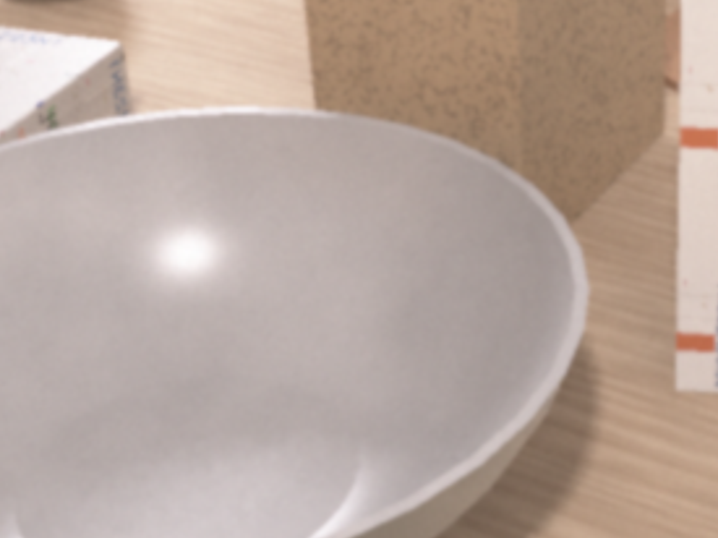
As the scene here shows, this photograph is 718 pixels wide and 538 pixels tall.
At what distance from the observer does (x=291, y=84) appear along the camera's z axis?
23.14 inches

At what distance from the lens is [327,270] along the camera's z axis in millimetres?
447

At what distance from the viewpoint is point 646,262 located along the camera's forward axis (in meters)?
0.471

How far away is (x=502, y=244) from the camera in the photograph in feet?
1.353

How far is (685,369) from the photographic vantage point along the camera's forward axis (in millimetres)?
413

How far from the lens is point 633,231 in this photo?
0.486 m

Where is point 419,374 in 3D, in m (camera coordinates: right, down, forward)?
(0.015, 0.026, 0.417)

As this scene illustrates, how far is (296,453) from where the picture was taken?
0.406m

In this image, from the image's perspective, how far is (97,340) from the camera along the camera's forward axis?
17.51 inches
